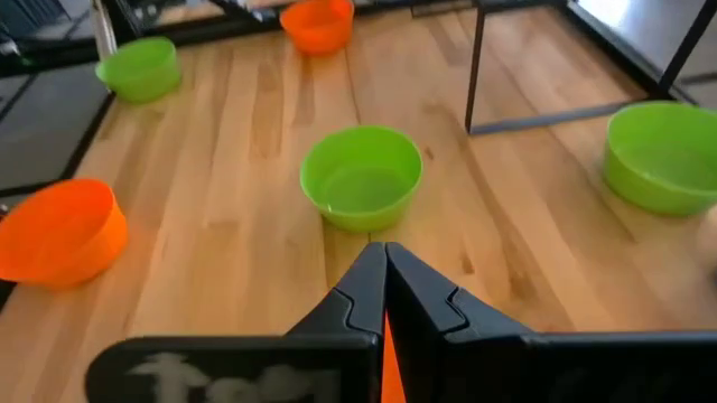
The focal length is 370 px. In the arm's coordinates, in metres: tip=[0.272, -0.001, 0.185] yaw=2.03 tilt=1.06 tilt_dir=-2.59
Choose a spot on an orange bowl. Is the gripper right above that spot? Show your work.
Orange bowl: pixel (63, 231)
Going straight down, the gripper lands at: (417, 400)
Error right in the picture ≈ -0.360 m
Error up in the picture ≈ 0.167 m
Picture right, in the arm's axes = (cos(yaw), sin(yaw)) = (cos(2.03), sin(2.03)) = (-0.443, 0.896)
Picture up, in the arm's axes = (-sin(yaw), cos(yaw)) = (-0.896, -0.443)
Move = error right * picture right + error up * picture up = -0.360 * (-0.443, 0.896) + 0.167 * (-0.896, -0.443) = (0.010, -0.397) m
Goal = tip + move = (0.272, -0.001) + (0.010, -0.397) = (0.282, -0.398) m
Length of the move = sqrt(0.010^2 + (-0.397)^2) = 0.397 m
Lined up (within 0.02 m)? 0.397 >= 0.02, so no
